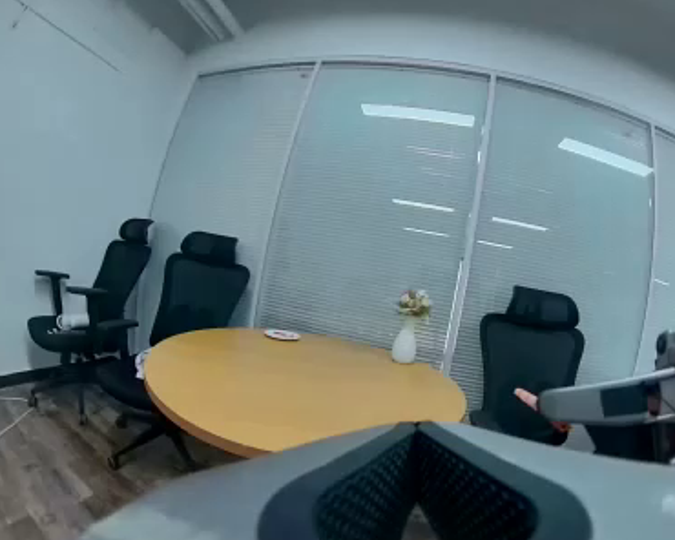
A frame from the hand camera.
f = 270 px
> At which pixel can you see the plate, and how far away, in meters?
x=285, y=336, 1.17m
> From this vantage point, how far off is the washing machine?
I don't see any washing machine in this image.
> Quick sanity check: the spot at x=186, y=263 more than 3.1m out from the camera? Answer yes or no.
No
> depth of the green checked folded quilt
I can't spot any green checked folded quilt.
